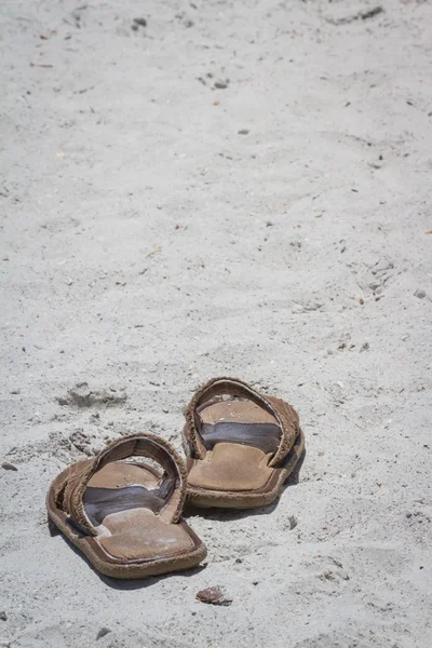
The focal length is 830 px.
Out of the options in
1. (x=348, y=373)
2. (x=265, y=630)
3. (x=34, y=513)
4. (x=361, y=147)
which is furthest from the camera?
(x=361, y=147)

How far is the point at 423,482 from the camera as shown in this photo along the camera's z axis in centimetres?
243

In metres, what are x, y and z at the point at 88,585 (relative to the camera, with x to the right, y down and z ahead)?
(-0.33, 0.68, 2.13)

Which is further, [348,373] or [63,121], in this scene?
[63,121]

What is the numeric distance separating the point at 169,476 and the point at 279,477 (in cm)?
32

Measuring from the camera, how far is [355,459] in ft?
8.34

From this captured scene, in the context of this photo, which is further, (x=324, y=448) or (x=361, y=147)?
(x=361, y=147)

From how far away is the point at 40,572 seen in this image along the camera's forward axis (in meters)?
2.17

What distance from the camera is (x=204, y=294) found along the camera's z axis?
3238mm

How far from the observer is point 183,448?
263cm

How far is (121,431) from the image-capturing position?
8.70 ft

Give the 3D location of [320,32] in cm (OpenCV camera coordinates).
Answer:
(62, -172, 488)

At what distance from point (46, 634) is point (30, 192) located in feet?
7.41

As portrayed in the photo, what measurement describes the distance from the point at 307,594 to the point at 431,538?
40 centimetres

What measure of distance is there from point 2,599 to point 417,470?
1230mm

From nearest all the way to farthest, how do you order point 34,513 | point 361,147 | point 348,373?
1. point 34,513
2. point 348,373
3. point 361,147

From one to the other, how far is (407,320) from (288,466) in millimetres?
874

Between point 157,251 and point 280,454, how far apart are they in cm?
128

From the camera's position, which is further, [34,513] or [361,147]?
[361,147]

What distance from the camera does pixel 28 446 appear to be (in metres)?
2.55

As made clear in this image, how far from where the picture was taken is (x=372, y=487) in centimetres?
243

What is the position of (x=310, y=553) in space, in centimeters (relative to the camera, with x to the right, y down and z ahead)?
(25, 61, 221)

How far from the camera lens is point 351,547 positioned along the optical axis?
221 centimetres
